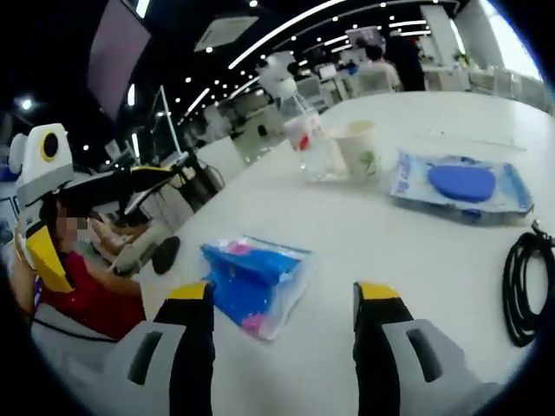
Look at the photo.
For point (187, 290) and the bottle near (303, 139), whose distance to the camera is larger? Answer in JSON.
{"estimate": "bottle near (303, 139)"}
how far away is point (344, 92) from the camera in this shot
In cm, please. Answer in JSON.
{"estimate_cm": 288.1}
Between the bottle near (303, 139) and point (232, 320), what's the distance (cm)? Answer in JSON.
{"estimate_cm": 25.8}
